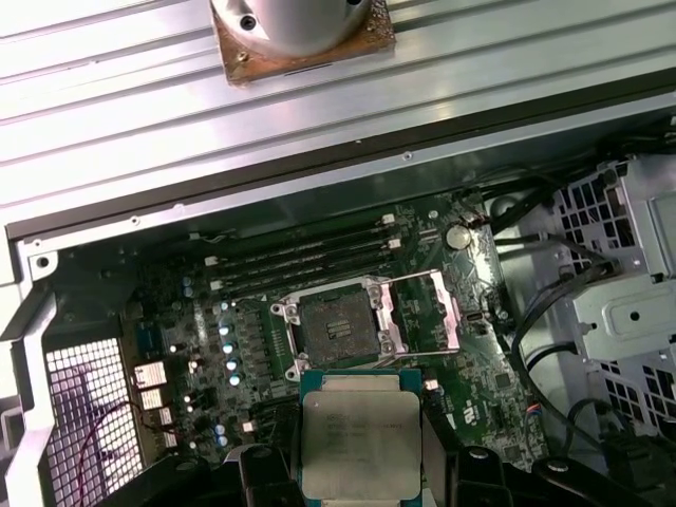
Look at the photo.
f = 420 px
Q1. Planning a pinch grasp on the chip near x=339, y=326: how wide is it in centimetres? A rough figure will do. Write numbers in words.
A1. six centimetres

